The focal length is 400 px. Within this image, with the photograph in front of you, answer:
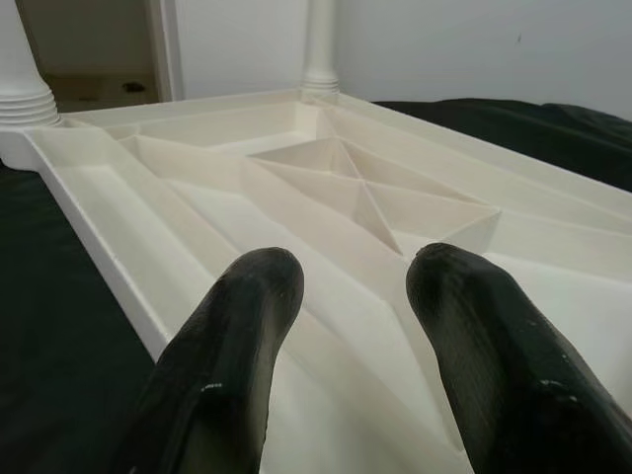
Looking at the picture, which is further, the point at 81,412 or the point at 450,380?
the point at 81,412

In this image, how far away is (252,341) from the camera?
64 mm

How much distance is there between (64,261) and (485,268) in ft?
0.828

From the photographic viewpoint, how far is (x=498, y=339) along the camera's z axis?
0.206 feet

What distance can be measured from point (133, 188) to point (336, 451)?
0.797 ft

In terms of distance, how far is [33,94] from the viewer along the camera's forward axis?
0.300 m

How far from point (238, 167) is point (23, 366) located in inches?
7.26

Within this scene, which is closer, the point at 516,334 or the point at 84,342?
the point at 516,334

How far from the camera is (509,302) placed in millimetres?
68

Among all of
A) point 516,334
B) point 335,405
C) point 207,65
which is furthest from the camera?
point 207,65

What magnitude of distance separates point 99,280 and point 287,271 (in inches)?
7.25

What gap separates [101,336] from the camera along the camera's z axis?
20.0 centimetres

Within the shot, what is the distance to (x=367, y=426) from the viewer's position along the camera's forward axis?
0.141m

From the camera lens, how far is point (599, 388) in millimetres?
58

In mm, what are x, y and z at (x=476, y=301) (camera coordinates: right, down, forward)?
(28, 12, 70)

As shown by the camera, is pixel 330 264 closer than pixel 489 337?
No

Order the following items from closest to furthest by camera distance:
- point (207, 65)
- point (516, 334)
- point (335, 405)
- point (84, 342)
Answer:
point (516, 334) < point (335, 405) < point (84, 342) < point (207, 65)

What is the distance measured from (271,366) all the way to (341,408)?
0.083 metres

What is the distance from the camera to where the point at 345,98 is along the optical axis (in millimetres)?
508

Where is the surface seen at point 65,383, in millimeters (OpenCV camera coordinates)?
(-117, 69, 180)

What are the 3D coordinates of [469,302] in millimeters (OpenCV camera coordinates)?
(28, 13, 72)

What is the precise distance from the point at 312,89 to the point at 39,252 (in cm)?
39.6

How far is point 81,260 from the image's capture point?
0.243 metres
